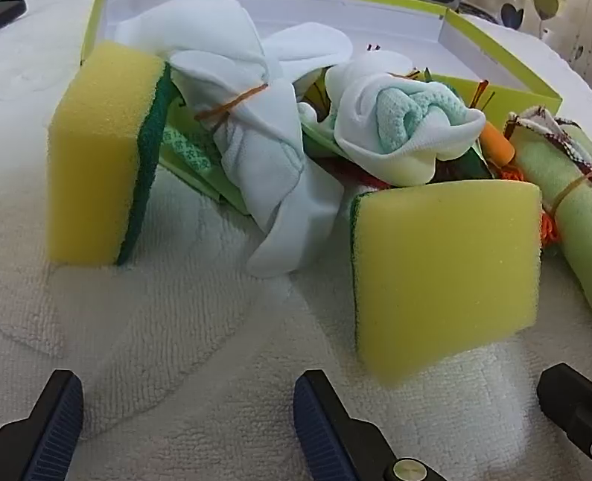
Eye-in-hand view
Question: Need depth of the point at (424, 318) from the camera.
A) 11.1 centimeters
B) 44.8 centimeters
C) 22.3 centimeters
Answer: A

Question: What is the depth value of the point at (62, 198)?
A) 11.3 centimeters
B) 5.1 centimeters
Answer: A

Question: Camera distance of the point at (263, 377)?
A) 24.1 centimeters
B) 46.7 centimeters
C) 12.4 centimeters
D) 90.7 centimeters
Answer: C

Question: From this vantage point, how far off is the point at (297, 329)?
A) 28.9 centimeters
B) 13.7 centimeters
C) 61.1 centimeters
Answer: B

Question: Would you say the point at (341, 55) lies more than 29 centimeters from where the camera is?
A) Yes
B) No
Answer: B

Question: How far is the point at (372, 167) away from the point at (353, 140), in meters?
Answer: 0.013 meters

